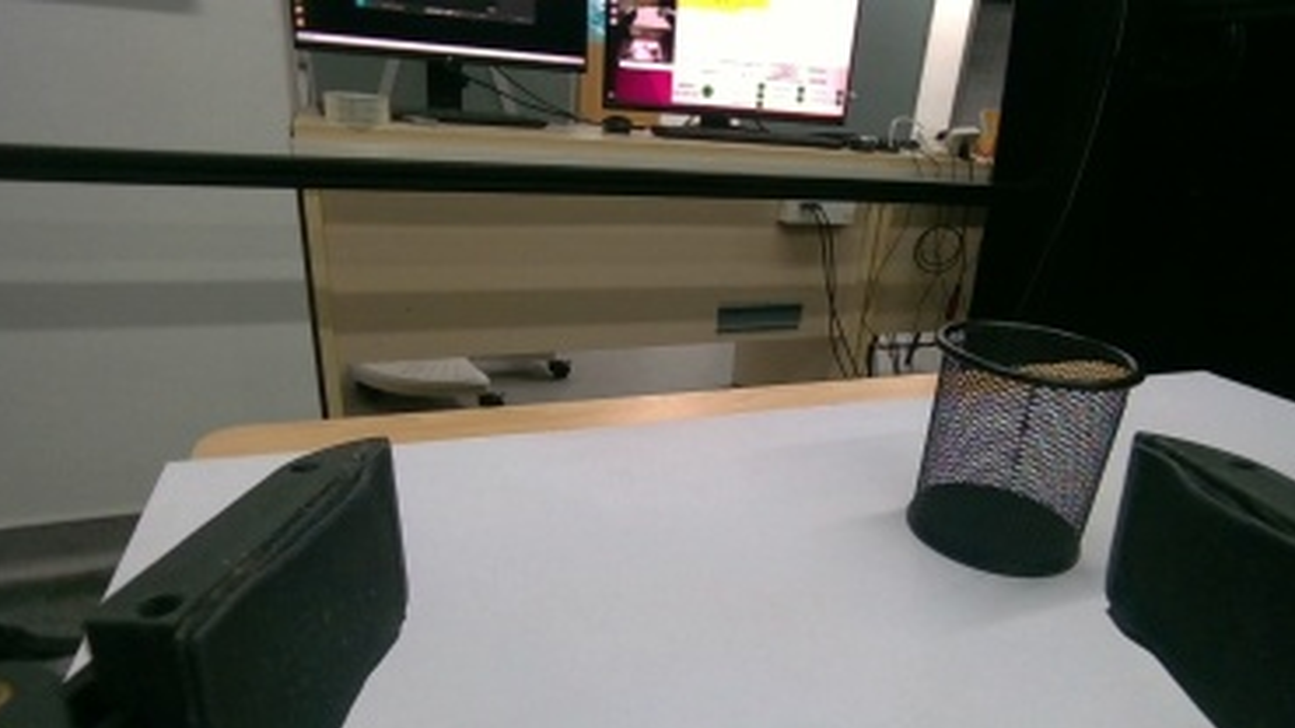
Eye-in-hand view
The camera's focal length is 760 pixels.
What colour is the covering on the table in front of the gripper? White
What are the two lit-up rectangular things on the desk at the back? Computer monitors
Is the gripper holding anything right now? No, its jaws are open
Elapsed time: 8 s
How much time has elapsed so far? 8 seconds
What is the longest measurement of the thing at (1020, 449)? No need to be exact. I'd put the thing at (1020, 449) at 13 cm.
